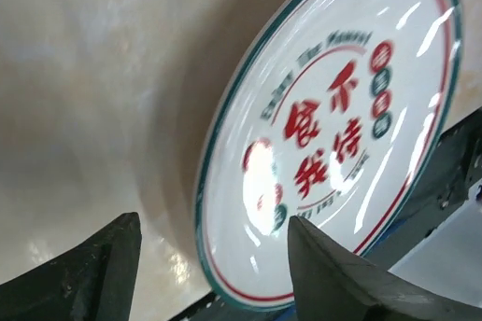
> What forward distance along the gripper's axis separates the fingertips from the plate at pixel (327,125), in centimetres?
8cm
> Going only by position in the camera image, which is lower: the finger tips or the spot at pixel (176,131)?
the finger tips
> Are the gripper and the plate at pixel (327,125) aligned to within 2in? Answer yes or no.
no
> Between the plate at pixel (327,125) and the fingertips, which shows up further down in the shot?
the fingertips
